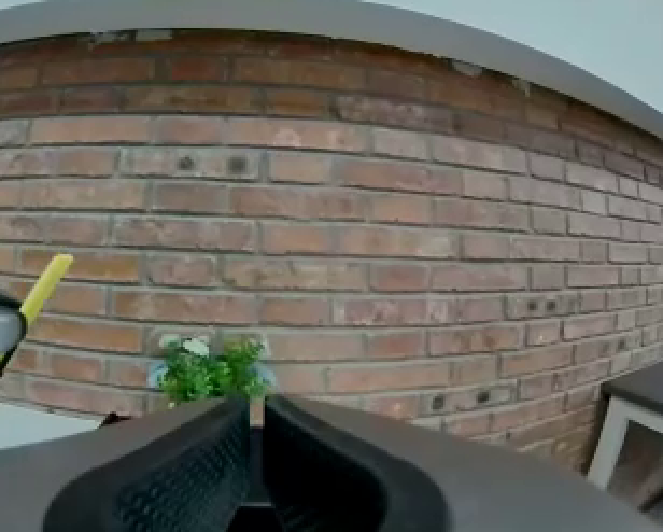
> What's the distance to the spot at pixel 302,197 from the camera position in cm? Just the number.
54.0
> What's the depth of the spot at pixel 354,82 in this frame in cm? Just the number.
55.5
> Kindly provide the distance between the spot at pixel 412,311 and the yellow knife at 33,300. Use cm. Just the number.
56.4
> Between the spot at pixel 435,406 and the yellow knife at 33,300, which is at greater depth?
spot at pixel 435,406
> Find the distance between the spot at pixel 89,250 and the spot at pixel 3,44. Use cm. Just the number.
50.9
> Pick the farther one: the spot at pixel 89,250 or the spot at pixel 412,311.
spot at pixel 412,311
> Judging from the image, how far is the spot at pixel 194,59 from the spot at pixel 302,197 in cm? Just the number.
32.0
